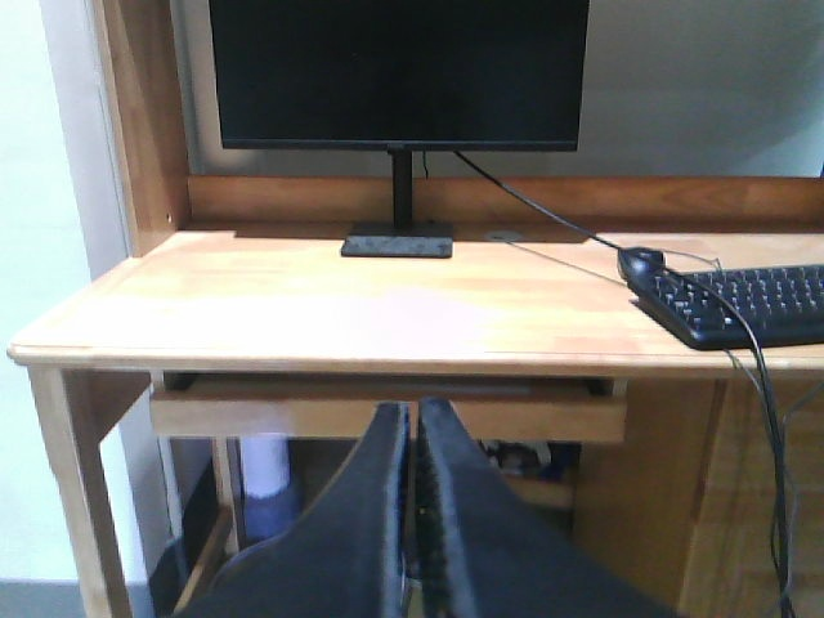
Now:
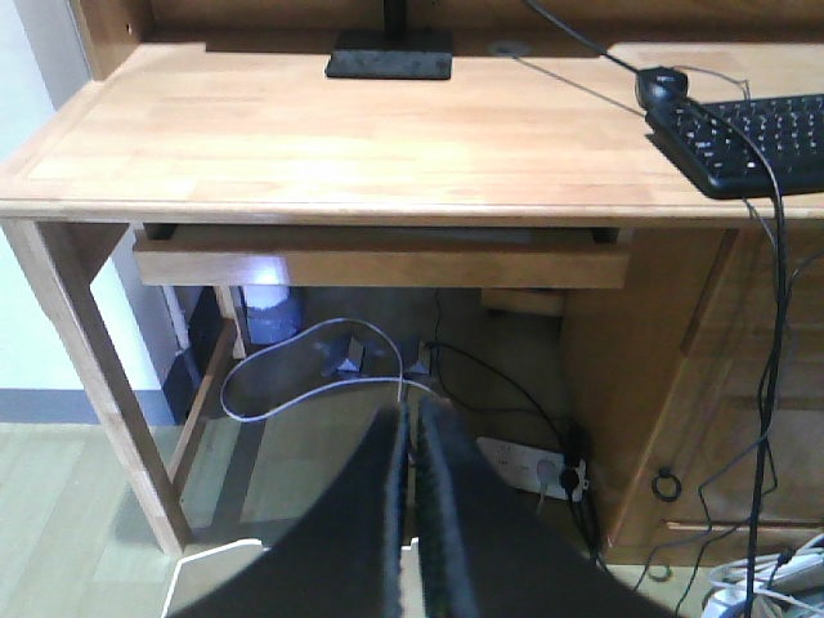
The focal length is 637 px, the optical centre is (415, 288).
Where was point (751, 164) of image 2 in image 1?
[728, 319]
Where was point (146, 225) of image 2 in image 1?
[165, 375]
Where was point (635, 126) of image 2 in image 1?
[619, 294]
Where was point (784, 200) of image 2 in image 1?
[764, 351]
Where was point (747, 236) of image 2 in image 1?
[735, 389]
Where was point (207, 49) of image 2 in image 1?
[237, 235]
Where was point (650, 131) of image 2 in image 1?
[634, 297]
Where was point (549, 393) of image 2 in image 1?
hidden
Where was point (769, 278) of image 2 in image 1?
[765, 432]
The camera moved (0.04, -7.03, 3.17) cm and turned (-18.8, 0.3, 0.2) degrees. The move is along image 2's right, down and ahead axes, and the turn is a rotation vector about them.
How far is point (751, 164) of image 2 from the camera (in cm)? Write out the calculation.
Match in image 1: (728, 319)
Lens distortion: small
With the camera's turn undone = (728, 319) rotated by (18.8, -0.3, -0.2) degrees = (736, 104)
Disparity in y = 104 - 164 = -60 px
Pixels from centre = 104 - 288 = -184 px
Depth = (focal length * move down - pixels from centre * move ahead) / disparity = (637 * (-7.03) - (-184) * 3.17) / (-60) = (-4478.11 - (-583.28)) / (-60) = -3894.83 / (-60) = 64.9 cm
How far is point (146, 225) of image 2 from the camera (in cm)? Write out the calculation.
Match in image 1: (165, 375)
Lens distortion: small
With the camera's turn undone = (165, 375) rotated by (18.8, -0.3, -0.2) degrees = (159, 165)
Disparity in y = 165 - 225 = -60 px
Pixels from centre = 165 - 288 = -123 px
Depth = (focal length * move down - pixels from centre * move ahead) / disparity = (637 * (-7.03) - (-123) * 3.17) / (-60) = (-4478.11 - (-389.91)) / (-60) = -4088.2 / (-60) = 68.1 cm
